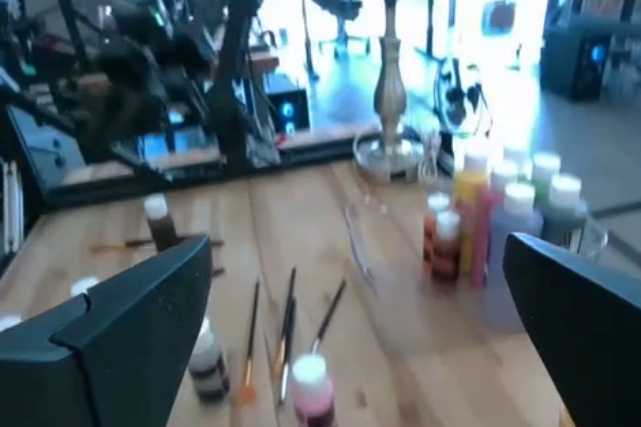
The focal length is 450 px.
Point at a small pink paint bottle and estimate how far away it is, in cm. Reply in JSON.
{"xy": [312, 385], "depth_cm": 33.7}
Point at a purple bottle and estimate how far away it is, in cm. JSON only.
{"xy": [516, 218], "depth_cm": 42.4}
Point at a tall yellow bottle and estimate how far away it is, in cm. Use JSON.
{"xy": [471, 179], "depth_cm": 50.6}
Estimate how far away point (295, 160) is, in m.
0.874
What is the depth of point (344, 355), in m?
0.476
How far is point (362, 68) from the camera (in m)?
4.416
